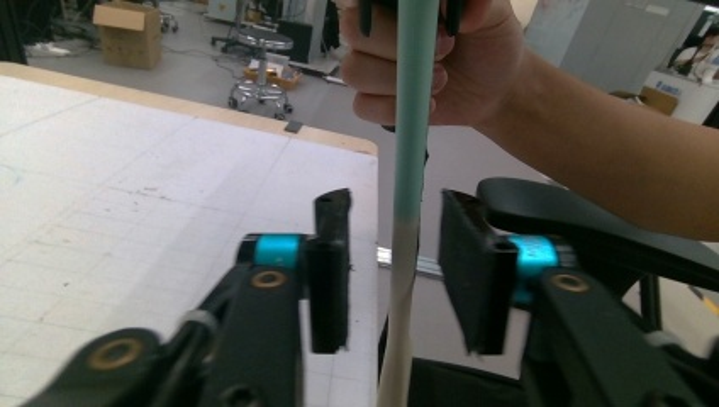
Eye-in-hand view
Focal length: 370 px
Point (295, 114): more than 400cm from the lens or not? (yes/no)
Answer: no
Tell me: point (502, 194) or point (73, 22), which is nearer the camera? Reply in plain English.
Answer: Of point (502, 194) and point (73, 22), the lower depth value goes to point (502, 194).
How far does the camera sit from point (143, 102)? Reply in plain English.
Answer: The photo places point (143, 102) at a depth of 50.5cm.
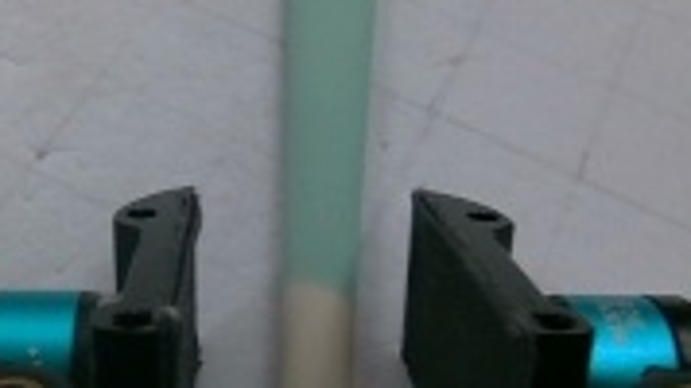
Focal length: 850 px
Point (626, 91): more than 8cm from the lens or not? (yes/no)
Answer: yes
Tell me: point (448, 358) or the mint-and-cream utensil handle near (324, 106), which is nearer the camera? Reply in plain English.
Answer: Of point (448, 358) and the mint-and-cream utensil handle near (324, 106), the lower depth value goes to point (448, 358).
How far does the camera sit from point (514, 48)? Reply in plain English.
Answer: The photo places point (514, 48) at a depth of 14.5cm.
